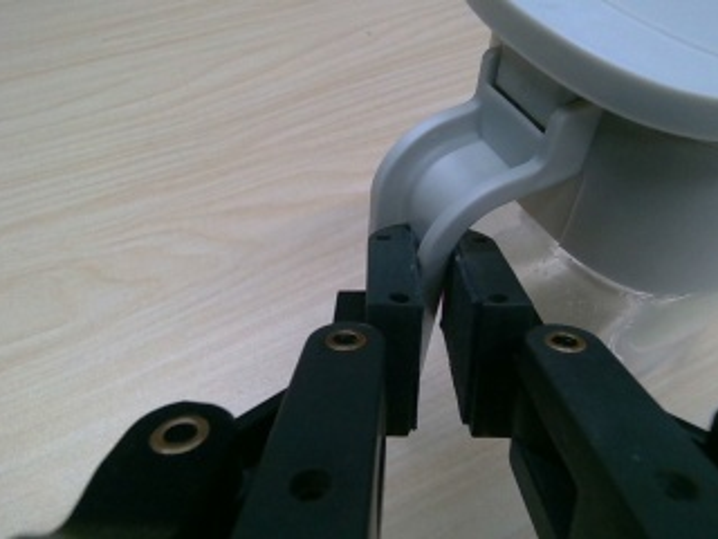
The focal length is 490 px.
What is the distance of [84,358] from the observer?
17.1cm

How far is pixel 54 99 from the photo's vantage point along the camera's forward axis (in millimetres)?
260

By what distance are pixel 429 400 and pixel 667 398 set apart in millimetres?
77

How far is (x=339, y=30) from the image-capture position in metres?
0.288

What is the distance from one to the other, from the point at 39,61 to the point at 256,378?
241 millimetres

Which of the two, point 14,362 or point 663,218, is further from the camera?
point 14,362

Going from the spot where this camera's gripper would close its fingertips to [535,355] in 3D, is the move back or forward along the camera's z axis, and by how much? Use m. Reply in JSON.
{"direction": "back", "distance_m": 0.040}

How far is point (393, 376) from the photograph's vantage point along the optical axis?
0.082m

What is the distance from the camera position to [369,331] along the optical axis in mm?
79

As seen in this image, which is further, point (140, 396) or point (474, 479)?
point (140, 396)

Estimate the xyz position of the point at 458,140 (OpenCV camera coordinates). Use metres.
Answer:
(0.021, -0.027, 0.103)

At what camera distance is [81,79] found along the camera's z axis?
0.270m

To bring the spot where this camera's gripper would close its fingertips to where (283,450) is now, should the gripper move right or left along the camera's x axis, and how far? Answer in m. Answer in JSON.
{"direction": "left", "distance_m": 0.027}

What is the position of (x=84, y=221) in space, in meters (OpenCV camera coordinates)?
(-0.113, -0.020, 0.209)

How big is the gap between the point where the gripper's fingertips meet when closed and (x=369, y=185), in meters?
0.109

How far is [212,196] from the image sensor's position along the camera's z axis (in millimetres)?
213

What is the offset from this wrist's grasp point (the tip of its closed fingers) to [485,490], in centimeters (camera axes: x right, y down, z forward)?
(1.8, 6.1, 2.6)

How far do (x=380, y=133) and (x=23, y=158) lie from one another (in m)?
0.164

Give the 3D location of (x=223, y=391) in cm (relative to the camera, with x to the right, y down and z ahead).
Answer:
(-4.3, 3.9, 16.0)

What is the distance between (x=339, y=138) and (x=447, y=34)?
10.9cm

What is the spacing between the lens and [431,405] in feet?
0.498

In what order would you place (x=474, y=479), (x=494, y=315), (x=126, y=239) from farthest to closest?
(x=126, y=239), (x=474, y=479), (x=494, y=315)

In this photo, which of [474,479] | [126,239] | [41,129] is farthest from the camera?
[41,129]

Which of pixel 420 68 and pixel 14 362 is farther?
pixel 420 68

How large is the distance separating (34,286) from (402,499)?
0.509 ft

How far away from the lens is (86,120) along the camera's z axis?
24.9cm

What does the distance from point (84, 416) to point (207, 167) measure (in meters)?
0.114
